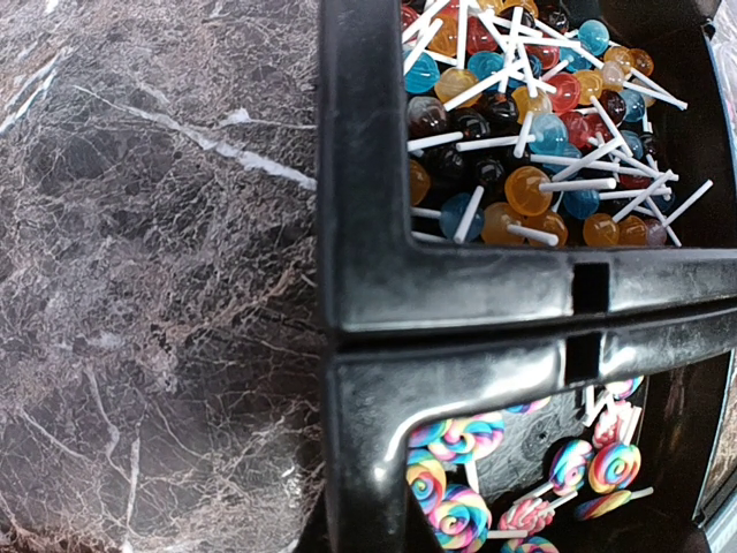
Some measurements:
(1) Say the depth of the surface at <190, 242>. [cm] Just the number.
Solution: 13.6
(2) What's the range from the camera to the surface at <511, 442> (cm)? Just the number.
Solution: 13.1
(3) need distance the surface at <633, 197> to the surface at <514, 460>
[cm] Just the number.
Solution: 10.9
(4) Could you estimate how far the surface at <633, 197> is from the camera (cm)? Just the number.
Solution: 12.1
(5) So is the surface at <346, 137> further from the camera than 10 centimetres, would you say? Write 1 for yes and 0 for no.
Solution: 0
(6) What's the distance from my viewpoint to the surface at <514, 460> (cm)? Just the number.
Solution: 13.2
